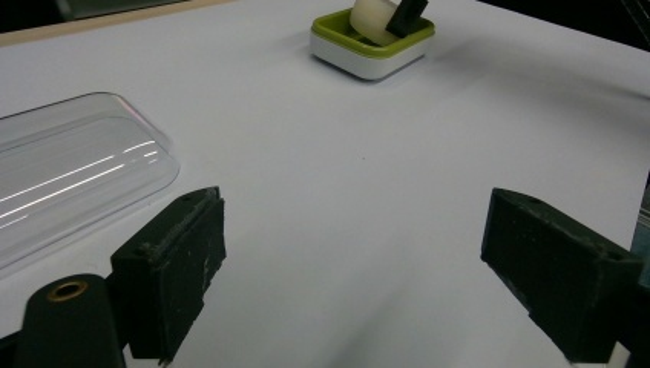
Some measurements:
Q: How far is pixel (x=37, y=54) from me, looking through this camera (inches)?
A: About 12.2 inches
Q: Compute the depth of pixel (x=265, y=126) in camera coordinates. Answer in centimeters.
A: About 27.3 centimeters
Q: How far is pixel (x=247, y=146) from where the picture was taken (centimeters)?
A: About 25.4 centimeters
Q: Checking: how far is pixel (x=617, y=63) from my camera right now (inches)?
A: About 18.0 inches
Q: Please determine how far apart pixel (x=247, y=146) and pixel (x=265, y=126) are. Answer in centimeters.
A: About 2.9 centimeters
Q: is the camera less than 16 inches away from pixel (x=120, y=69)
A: Yes
